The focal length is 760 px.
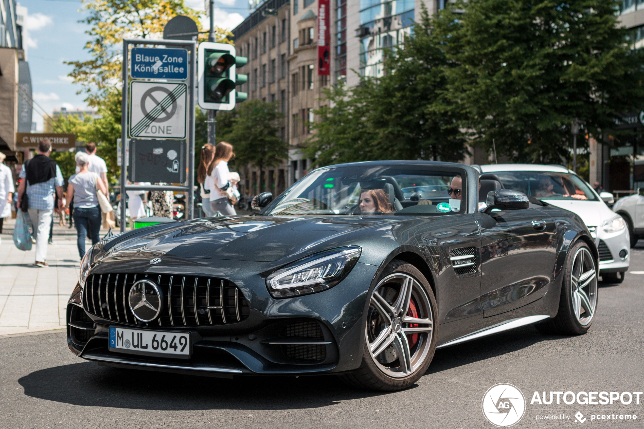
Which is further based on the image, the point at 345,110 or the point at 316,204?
the point at 345,110

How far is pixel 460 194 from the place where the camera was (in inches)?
205

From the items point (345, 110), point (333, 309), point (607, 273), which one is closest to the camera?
point (333, 309)

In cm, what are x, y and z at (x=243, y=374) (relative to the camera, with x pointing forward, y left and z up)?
(370, 38, -78)

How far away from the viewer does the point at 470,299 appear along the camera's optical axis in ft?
15.3

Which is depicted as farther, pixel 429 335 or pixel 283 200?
pixel 283 200

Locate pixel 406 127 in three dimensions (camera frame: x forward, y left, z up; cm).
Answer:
(3172, -354, 365)

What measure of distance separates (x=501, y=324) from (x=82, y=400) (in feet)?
8.86

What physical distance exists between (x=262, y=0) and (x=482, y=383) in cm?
7472

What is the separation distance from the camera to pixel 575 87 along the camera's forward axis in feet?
76.7

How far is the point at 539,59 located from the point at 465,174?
1877 cm

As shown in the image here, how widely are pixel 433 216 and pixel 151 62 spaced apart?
4.34 m

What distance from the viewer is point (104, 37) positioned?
25.2m

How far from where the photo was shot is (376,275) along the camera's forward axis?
12.7 feet

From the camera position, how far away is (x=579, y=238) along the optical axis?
6082 millimetres

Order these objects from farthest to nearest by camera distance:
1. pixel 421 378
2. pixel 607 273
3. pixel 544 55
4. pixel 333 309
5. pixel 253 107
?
1. pixel 253 107
2. pixel 544 55
3. pixel 607 273
4. pixel 421 378
5. pixel 333 309

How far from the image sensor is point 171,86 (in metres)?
8.04

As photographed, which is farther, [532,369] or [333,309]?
[532,369]

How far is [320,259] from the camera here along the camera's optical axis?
12.4 feet

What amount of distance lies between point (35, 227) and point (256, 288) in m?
8.71

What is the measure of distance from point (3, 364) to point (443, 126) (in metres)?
26.4

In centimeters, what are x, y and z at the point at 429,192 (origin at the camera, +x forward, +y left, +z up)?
(543, -77, 16)

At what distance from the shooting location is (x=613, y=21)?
2311 cm
